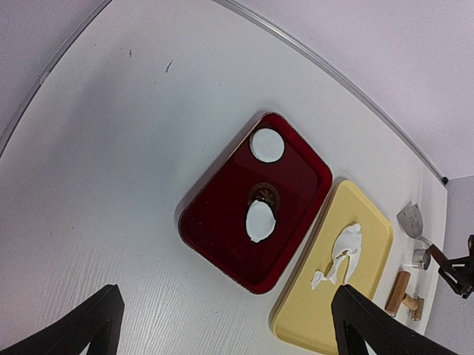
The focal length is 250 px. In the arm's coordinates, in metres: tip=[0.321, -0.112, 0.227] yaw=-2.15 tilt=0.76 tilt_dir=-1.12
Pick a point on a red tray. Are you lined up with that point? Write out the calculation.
Red tray: pixel (295, 183)
Where the gripper would land if it went straight down: (151, 245)
Offset right in the picture ≈ 0.219 m
Offset up in the picture ≈ 0.092 m
Picture right, in the arm's axes = (cos(yaw), sin(yaw)) = (cos(-2.15), sin(-2.15)) = (-0.547, -0.837)
Picture up, in the arm's axes = (-sin(yaw), cos(yaw)) = (0.837, -0.547)
Move = offset right · picture right + offset up · picture up = 0.219 · (-0.547, -0.837) + 0.092 · (0.837, -0.547) = (-0.043, -0.234) m
New position = tip + move = (0.321, -0.112) + (-0.043, -0.234) = (0.278, -0.346) m
Distance to move = √((-0.043)² + (-0.234)²) = 0.238 m
Lined up (within 0.02 m)? 0.238 ≥ 0.02, so no
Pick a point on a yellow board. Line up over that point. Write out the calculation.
Yellow board: pixel (301, 321)
Where the gripper would land if it went straight down: (151, 245)
Offset right in the picture ≈ 0.235 m
Offset up in the picture ≈ -0.142 m
Picture right, in the arm's axes = (cos(yaw), sin(yaw)) = (cos(-2.15), sin(-2.15)) = (-0.547, -0.837)
Picture up, in the arm's axes = (-sin(yaw), cos(yaw)) = (0.837, -0.547)
Move = offset right · picture right + offset up · picture up = 0.235 · (-0.547, -0.837) + (-0.142) · (0.837, -0.547) = (-0.247, -0.119) m
New position = tip + move = (0.321, -0.112) + (-0.247, -0.119) = (0.074, -0.231) m
Distance to move = √((-0.247)² + (-0.119)²) = 0.274 m
Lined up before moving (within 0.02 m)? 0.274 ≥ 0.02, so no
